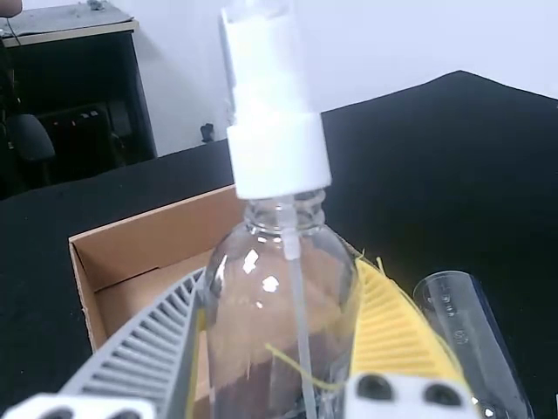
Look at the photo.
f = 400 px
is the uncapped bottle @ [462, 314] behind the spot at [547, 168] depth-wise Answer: no
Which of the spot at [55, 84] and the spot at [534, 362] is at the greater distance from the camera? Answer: Probably the spot at [55, 84].
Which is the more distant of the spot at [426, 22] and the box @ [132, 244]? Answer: I think the spot at [426, 22].
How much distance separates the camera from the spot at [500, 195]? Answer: The depth is 413 mm.
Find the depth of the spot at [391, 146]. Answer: That's 520 mm.
